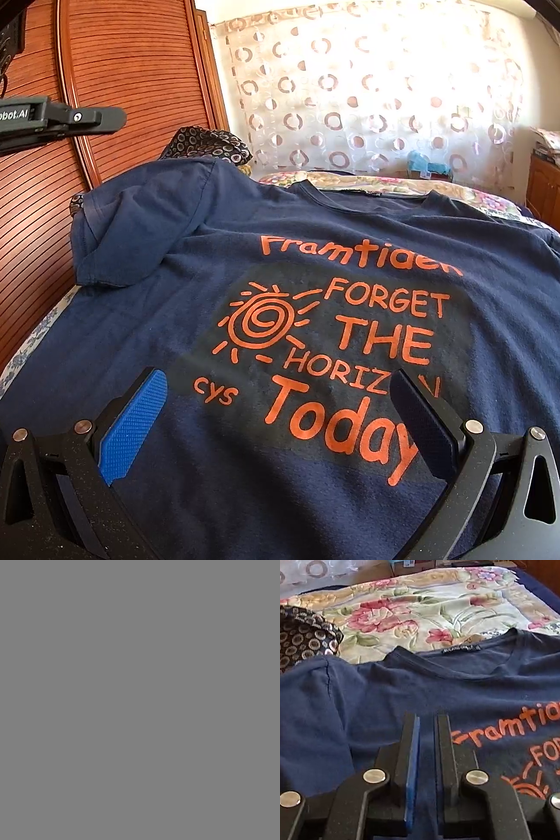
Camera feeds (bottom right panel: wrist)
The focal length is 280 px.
### Which of pixel x=495, y=561 and the bed at x=435, y=607 is at the greater distance from the camera?
Pixel x=495, y=561.

### Give the depth of pixel x=284, y=767 relative to the camera. Measure in millimeters.
Approximately 213mm.

### Give the depth of pixel x=328, y=577 relative to the camera. Measure in millimeters.
Approximately 1827mm.

### Depth reading at pixel x=378, y=795 in millimeters?
Approximately 72mm.

### how far away is pixel x=528, y=684 from the camera in this shot
Measure in millimeters.
Approximately 358mm.

### Is pixel x=472, y=831 less than 100mm away from where the picture was taken?
Yes.

